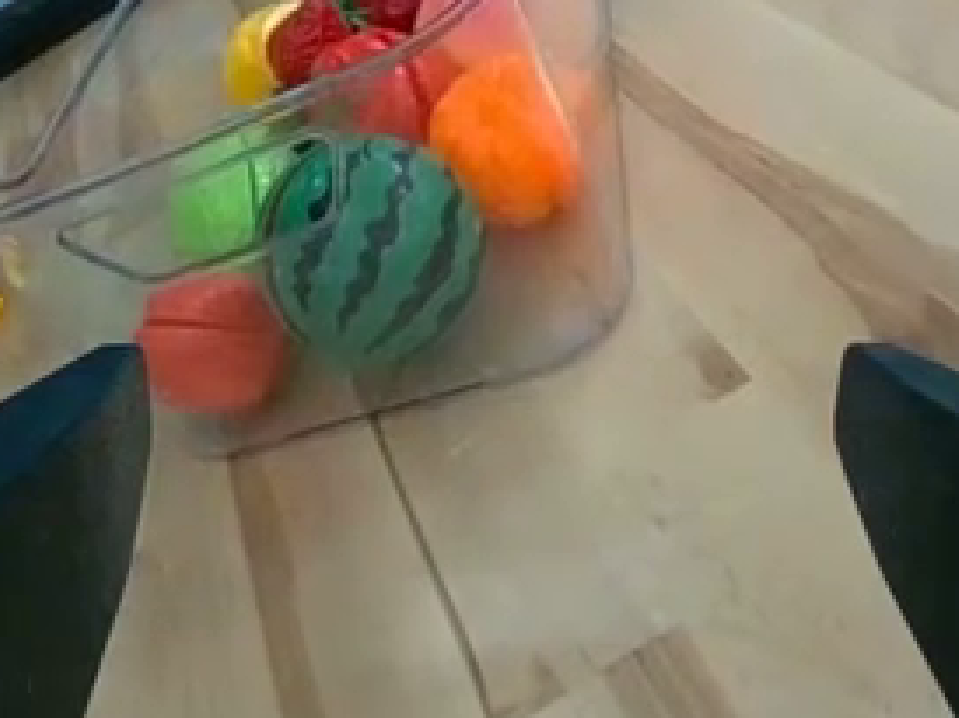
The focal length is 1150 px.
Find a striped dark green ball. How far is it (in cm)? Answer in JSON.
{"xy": [369, 250], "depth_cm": 28.7}
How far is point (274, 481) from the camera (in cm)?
31.6
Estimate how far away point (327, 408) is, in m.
0.33
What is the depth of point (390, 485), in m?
0.29
